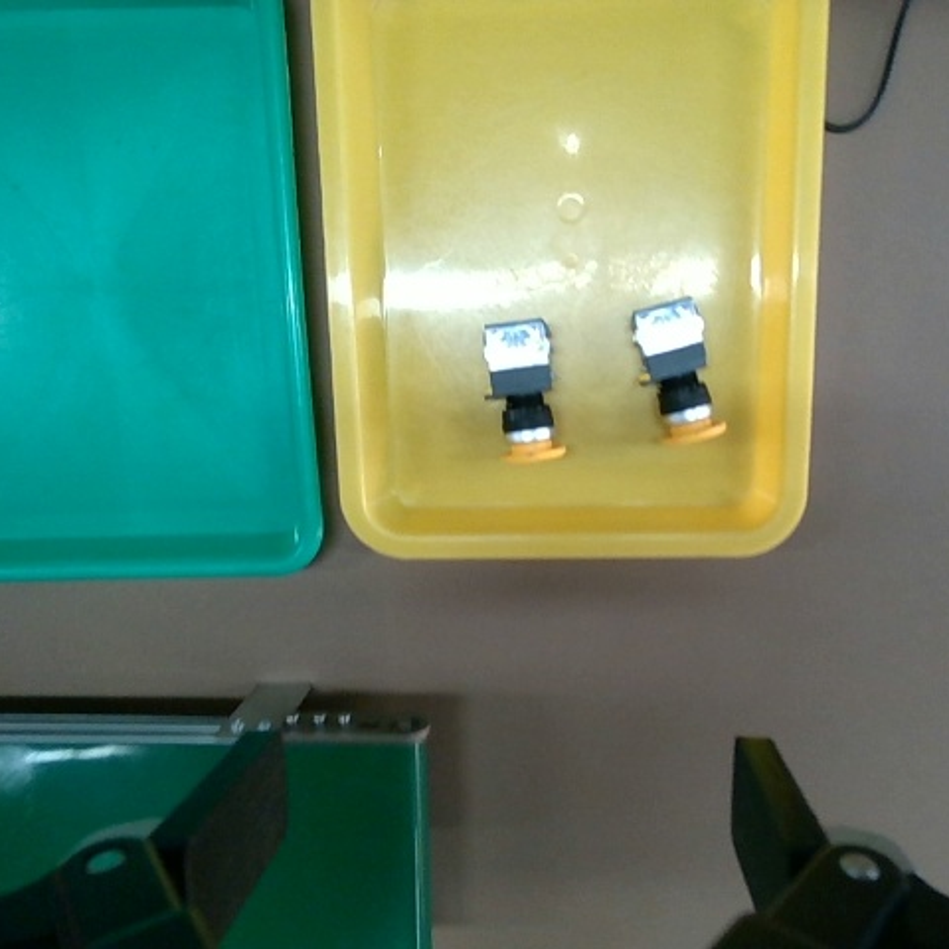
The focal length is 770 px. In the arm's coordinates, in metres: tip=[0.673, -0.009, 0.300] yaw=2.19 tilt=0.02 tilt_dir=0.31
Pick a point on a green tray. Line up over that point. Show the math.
Green tray: pixel (119, 386)
Where the gripper would land: (547, 508)
Offset right in the picture ≈ -0.253 m
Offset up in the picture ≈ 0.077 m
Picture right, in the arm's axes = (cos(yaw), sin(yaw)) = (cos(2.19), sin(2.19)) = (-0.580, 0.814)
Picture up, in the arm's axes = (-sin(yaw), cos(yaw)) = (-0.814, -0.580)
Move = offset right × picture right + offset up × picture up = -0.253 × (-0.580, 0.814) + 0.077 × (-0.814, -0.580) = (0.084, -0.251) m
New position = tip + move = (0.673, -0.009) + (0.084, -0.251) = (0.757, -0.260) m
Distance to move = √(0.084² + (-0.251)²) = 0.265 m
Lined up already (within 0.02 m)? 0.265 ≥ 0.02, so no
